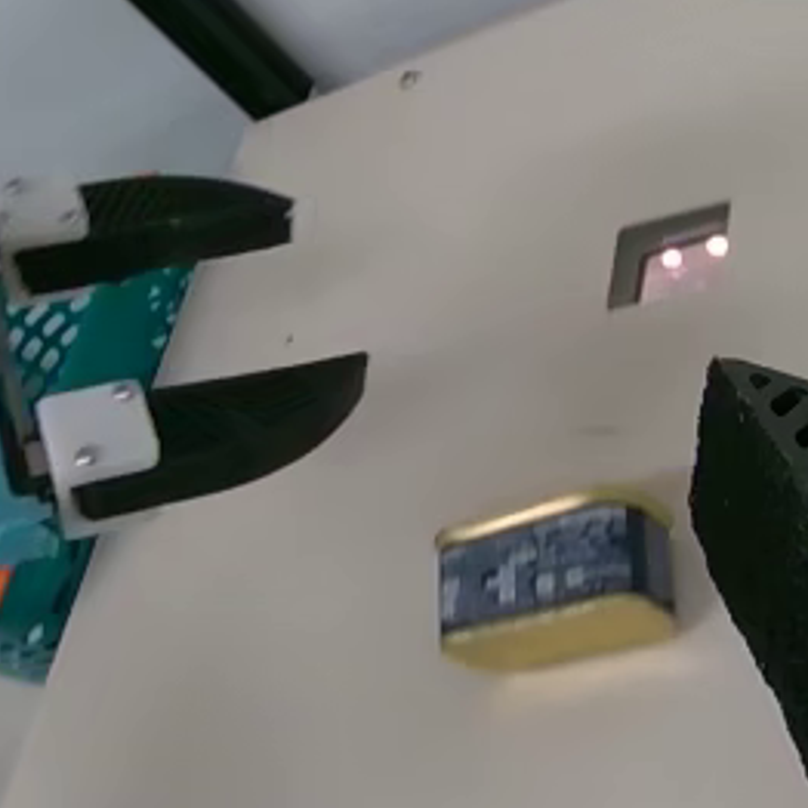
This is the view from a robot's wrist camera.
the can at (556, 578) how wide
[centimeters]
6.8 centimeters, roughly.

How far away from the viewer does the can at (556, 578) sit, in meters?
That's 0.478 meters.

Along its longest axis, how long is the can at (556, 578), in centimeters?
around 9.7 centimeters

